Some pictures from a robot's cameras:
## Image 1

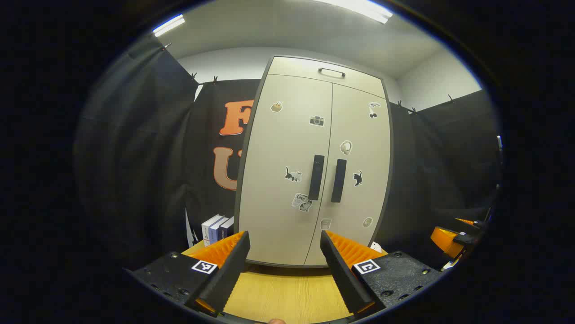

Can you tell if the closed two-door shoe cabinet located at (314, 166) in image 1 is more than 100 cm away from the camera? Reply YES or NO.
NO.

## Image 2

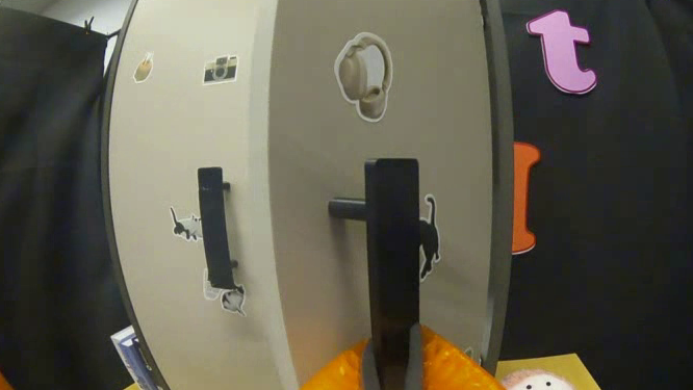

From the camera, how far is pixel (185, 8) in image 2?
19.6 cm.

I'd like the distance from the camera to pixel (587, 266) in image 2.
61.5 cm.

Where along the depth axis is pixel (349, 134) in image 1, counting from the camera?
43.8 cm.

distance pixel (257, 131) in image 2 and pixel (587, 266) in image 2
80.8 cm.

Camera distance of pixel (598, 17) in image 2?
55.0 cm.

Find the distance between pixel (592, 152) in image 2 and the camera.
59.5 cm.

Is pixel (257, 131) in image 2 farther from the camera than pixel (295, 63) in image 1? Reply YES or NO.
NO.

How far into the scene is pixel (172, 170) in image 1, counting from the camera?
81.0 cm.

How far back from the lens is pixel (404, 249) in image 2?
11.4 cm.

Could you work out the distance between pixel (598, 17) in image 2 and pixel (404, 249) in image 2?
92.8 cm.

